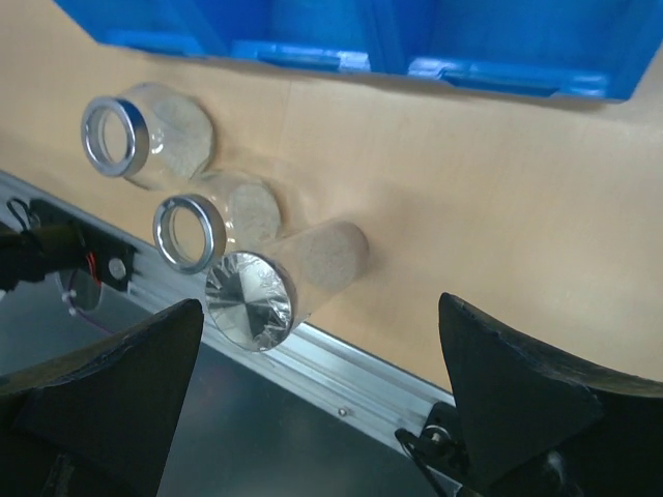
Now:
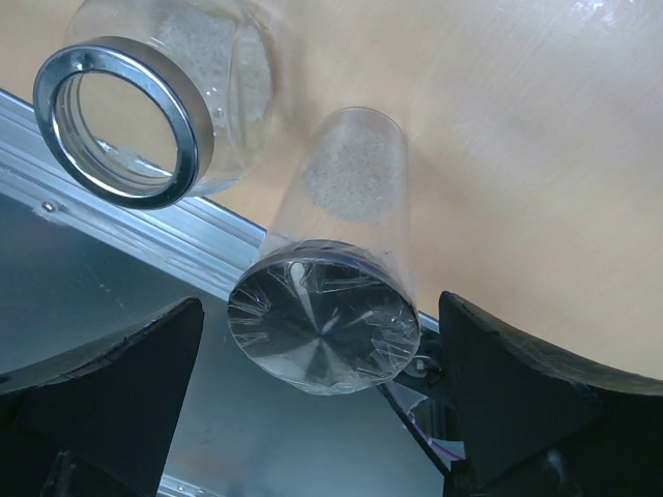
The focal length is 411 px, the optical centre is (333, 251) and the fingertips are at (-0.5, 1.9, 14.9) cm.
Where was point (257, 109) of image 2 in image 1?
[262, 226]
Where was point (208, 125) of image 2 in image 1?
[223, 232]
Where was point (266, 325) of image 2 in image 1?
[221, 301]
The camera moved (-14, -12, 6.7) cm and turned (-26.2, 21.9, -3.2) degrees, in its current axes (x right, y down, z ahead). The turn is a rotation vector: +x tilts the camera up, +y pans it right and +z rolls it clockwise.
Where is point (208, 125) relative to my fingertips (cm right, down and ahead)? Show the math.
In image 1: (223, 232)
Lens distortion: small
With the camera's turn undone = (223, 232) rotated by (26.2, -21.9, 3.2) degrees = (-9, -24)
Disparity in x = -9 − 208 = -217 px
Pixels from centre = -9 − 333 = -342 px
Depth = (focal length × move right − pixels from centre × move ahead) ÷ disparity = (411 × (-14) − (-342) × 6.7) ÷ (-217) = (-5754 − (-2291.4)) ÷ (-217) = -3462.6 ÷ (-217) = 16.0 cm
Right of the camera = (x − centre x) × depth ÷ focal length = (208 − 333) × 16.0 ÷ 411 = -4.9 cm
Down from the camera = (y − centre y) × depth ÷ focal length = (125 − 251) × 16.0 ÷ 411 = -4.9 cm
Offset = (right, down, depth) − fingertips = (-4.9, -4.9, 16.0) − (-0.5, 1.9, 14.9) = (-4.4, -6.8, 1.1) cm
If I closed now, would that point be between the fingertips? no
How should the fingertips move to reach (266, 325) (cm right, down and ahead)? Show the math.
In image 1: (221, 301)
Lens distortion: small
With the camera's turn undone = (221, 301) rotated by (26.2, -21.9, 3.2) degrees = (7, 80)
Disparity in x = 7 − 266 = -259 px
Pixels from centre = 7 − 333 = -326 px
Depth = (focal length × move right − pixels from centre × move ahead) ÷ disparity = (411 × (-14) − (-326) × 6.7) ÷ (-259) = (-5754 − (-2184.2)) ÷ (-259) = -3569.8 ÷ (-259) = 13.8 cm
Right of the camera = (x − centre x) × depth ÷ focal length = (266 − 333) × 13.8 ÷ 411 = -2.2 cm
Down from the camera = (y − centre y) × depth ÷ focal length = (325 − 251) × 13.8 ÷ 411 = 2.5 cm
Offset = (right, down, depth) − fingertips = (-2.2, 2.5, 13.8) − (-0.5, 1.9, 14.9) = (-1.7, 0.6, -1.1) cm
If I closed now, would that point be between the fingertips? yes
